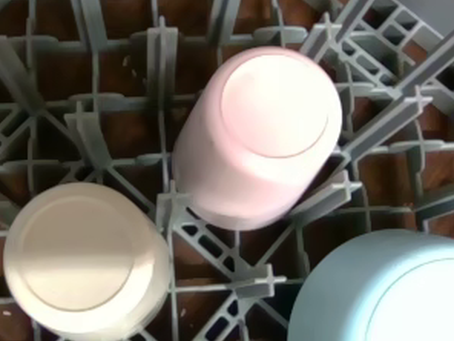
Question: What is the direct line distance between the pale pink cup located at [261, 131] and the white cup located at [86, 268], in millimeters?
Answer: That's roughly 88 millimeters.

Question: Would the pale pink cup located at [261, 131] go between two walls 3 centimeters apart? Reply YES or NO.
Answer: NO

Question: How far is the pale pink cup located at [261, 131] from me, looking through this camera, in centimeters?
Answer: Estimated at 20.1 centimeters.

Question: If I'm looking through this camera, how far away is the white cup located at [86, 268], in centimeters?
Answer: I'd estimate 18.7 centimeters.

